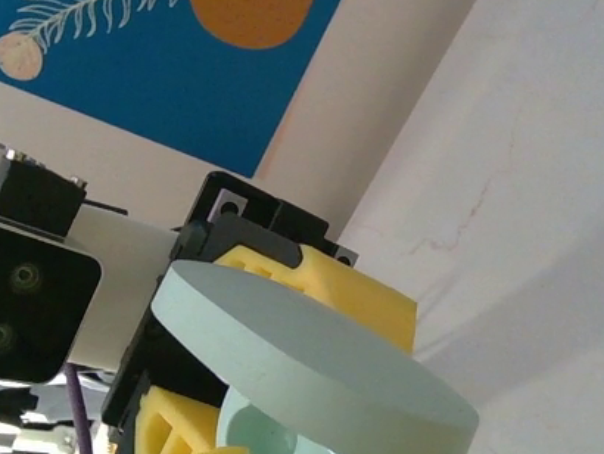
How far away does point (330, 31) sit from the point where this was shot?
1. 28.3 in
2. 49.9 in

1

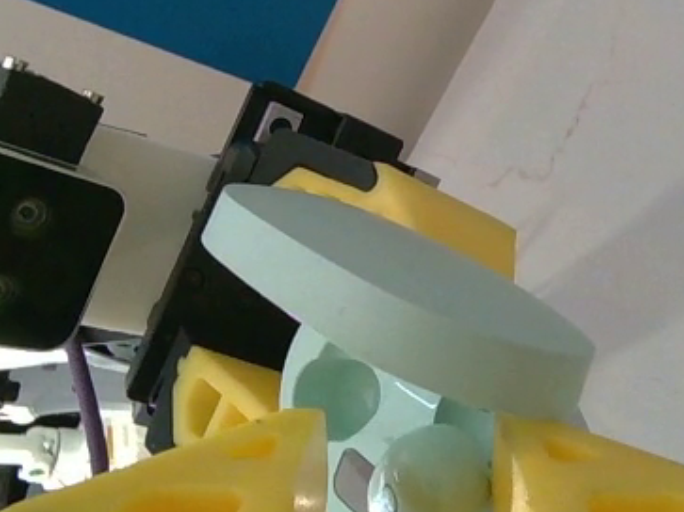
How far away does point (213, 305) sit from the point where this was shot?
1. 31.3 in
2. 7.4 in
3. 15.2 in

2

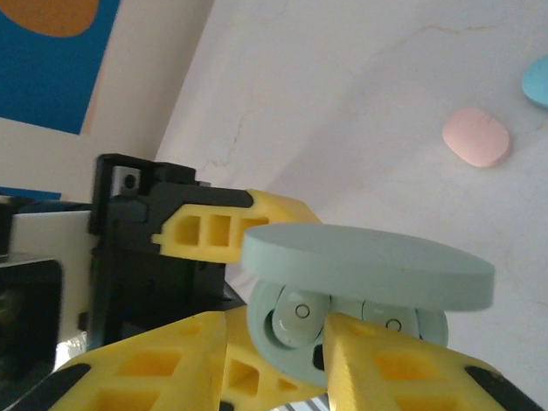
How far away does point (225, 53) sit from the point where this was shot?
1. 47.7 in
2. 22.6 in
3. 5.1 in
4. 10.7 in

2

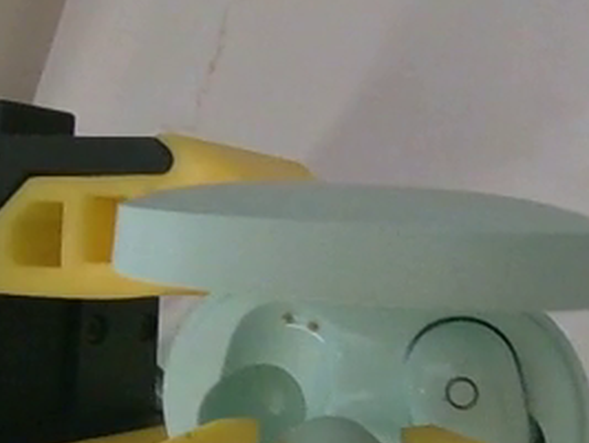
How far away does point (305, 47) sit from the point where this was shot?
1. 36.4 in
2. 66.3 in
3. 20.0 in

3

